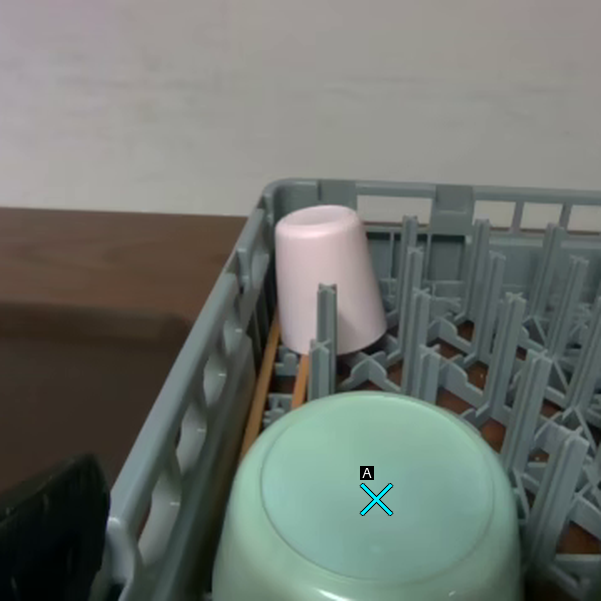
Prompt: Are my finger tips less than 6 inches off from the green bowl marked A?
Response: yes

